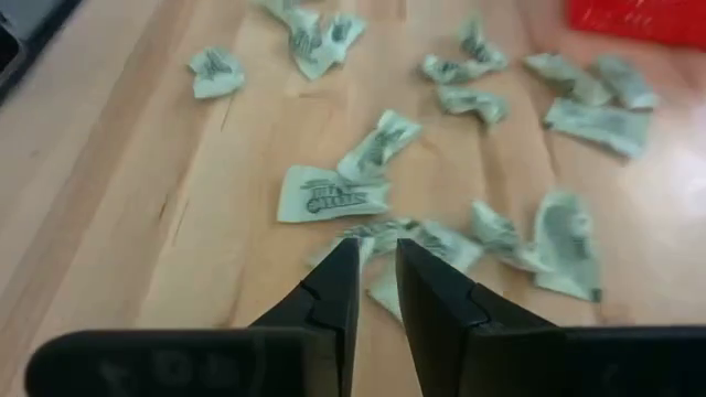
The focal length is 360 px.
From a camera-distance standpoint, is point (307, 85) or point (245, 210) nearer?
point (245, 210)

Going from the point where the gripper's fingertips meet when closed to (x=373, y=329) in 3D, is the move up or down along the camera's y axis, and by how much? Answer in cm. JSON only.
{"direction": "down", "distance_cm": 4.4}

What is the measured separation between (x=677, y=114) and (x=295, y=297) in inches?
11.98

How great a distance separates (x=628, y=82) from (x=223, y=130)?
0.278 m

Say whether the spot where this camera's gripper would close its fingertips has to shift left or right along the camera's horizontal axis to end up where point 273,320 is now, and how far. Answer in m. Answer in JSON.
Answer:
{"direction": "left", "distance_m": 0.024}

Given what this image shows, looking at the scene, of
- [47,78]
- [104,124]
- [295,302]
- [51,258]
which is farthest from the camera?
[47,78]

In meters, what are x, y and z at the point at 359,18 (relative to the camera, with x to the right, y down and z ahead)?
(0.007, -0.148, 0.297)

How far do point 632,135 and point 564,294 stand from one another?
126mm

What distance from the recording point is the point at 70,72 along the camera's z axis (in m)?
0.257

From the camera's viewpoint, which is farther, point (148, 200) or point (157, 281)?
point (148, 200)

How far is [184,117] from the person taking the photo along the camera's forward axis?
23.6cm

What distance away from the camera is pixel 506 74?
26.4cm

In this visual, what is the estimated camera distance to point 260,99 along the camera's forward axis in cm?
24.6

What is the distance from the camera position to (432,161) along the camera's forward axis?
0.221 m

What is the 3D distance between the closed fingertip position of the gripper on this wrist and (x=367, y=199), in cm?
8.8

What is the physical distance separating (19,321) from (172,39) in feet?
0.702

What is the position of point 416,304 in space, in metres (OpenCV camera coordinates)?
(0.015, 0.025, 0.085)

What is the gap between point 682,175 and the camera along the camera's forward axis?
21.8 cm

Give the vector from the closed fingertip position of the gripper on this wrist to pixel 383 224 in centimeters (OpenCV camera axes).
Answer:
(0.7, -0.4, 8.8)

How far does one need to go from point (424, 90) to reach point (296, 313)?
221mm

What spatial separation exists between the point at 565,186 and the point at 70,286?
10.79 inches

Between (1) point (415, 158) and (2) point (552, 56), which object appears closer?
(1) point (415, 158)

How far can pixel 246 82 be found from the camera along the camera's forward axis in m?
0.254

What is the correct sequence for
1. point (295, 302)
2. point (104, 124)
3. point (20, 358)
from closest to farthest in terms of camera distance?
point (295, 302), point (20, 358), point (104, 124)

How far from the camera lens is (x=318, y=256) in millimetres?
187

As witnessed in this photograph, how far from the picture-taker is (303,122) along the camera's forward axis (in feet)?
0.772

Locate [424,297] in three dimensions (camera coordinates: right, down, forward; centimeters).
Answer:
(1.6, 2.2, 7.9)
